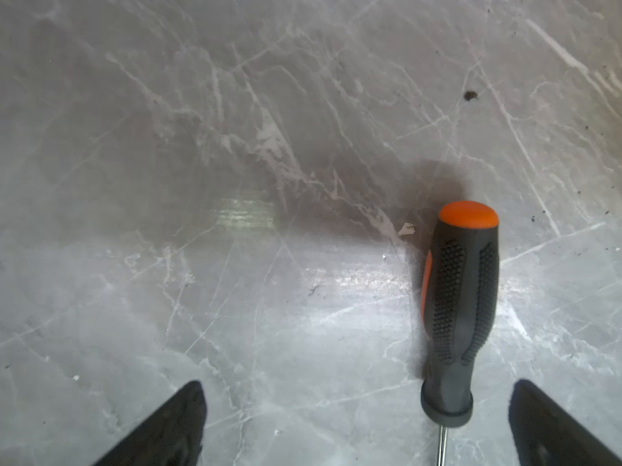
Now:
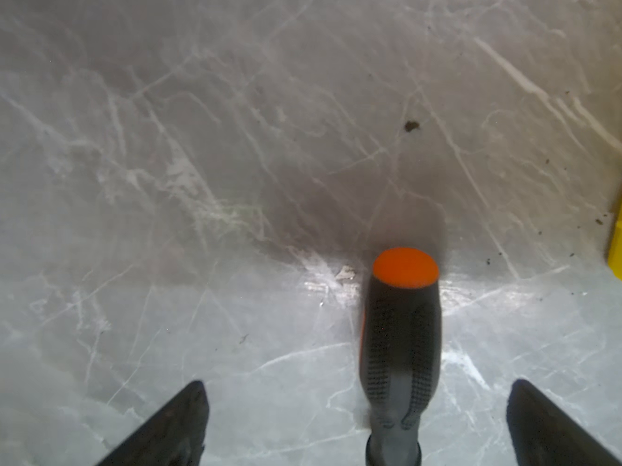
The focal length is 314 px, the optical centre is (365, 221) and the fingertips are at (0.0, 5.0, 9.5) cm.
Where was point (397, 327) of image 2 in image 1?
[465, 264]
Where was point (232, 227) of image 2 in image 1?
[309, 187]
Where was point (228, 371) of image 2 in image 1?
[296, 322]
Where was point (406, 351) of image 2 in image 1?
[472, 287]
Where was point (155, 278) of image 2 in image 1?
[238, 234]
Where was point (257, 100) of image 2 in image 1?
[339, 73]
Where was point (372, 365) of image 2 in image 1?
[439, 302]
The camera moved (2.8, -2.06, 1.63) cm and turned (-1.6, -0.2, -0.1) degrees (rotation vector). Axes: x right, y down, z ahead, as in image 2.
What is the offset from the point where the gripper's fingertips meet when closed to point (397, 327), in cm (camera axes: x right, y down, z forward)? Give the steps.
Same point in image 1: (465, 264)
Lens distortion: small
Corrected for the turn = (465, 264) rotated by (1.6, 0.2, 0.1) degrees = (466, 255)
Disparity in y = 255 - 327 = -72 px
Pixels from centre = 255 - 221 = 34 px
Depth = (focal length * move down - pixels from centre * move ahead) / disparity = (314 * (-2.06) - 34 * 1.63) / (-72) = (-646.84 - 55.42) / (-72) = -702.26 / (-72) = 9.8 cm
Right of the camera ≈ 1.0 cm
Down from the camera ≈ 3.1 cm
Offset = (right, down, depth) - fingertips = (1.0, 3.1, 9.8) - (0.0, 5.0, 9.5) = (1.0, -1.9, 0.3) cm
Would the fingertips close on that exact spot? maybe
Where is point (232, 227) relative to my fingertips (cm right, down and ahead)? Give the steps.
Same point in image 1: (309, 187)
Lens distortion: small
Corrected for the turn = (309, 187) rotated by (1.6, 0.2, 0.1) degrees = (310, 178)
Disparity in x = 310 - 232 = 78 px
Pixels from centre = 310 - 365 = -55 px
Depth = (focal length * move right - pixels from centre * move ahead) / disparity = (314 * 2.8 - (-55) * 1.63) / 78 = (879.2 - (-89.65)) / 78 = 968.85 / 78 = 12.4 cm
Right of the camera = (x - centre x) * depth / focal length = (232 - 365) * 12.4 / 314 = -5.3 cm
Down from the camera = (y - centre y) * depth / focal length = (227 - 221) * 12.4 / 314 = 0.2 cm
Offset = (right, down, depth) - fingertips = (-5.3, 0.2, 12.4) - (0.0, 5.0, 9.5) = (-5.3, -4.8, 2.9) cm
Would the fingertips close on that exact spot? no
